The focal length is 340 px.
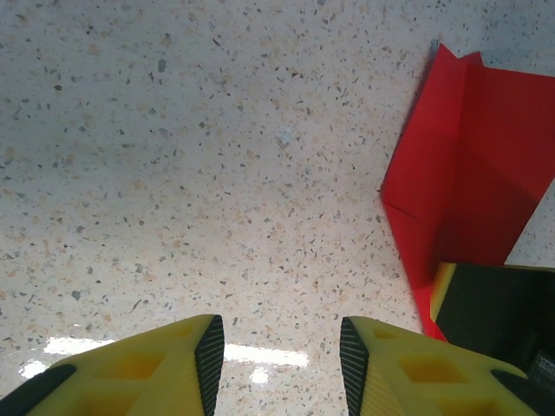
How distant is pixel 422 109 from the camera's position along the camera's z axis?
195mm

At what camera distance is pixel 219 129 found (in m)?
0.157

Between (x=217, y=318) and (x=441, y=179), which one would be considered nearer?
(x=217, y=318)

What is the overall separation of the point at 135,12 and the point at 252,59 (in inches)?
2.06

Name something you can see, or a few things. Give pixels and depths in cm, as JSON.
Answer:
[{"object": "table", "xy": [173, 173], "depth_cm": 15.2}]

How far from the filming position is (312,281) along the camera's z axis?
18.4cm

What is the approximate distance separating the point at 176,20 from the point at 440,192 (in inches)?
6.82

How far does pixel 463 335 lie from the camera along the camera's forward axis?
16.7 cm

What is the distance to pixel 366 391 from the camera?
0.225 ft

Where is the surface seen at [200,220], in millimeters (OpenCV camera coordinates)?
(-36, 6, 159)

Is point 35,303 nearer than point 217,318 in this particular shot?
No

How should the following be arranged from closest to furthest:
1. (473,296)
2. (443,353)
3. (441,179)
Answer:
(443,353) → (473,296) → (441,179)

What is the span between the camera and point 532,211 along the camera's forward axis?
0.568 ft

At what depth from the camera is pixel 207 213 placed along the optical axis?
0.160 meters

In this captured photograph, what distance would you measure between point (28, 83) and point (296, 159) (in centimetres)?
11.7

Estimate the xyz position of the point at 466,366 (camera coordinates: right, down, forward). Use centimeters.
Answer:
(3.6, 3.0, 6.3)

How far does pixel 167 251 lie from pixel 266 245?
0.158 feet

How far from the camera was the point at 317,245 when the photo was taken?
18.3 cm
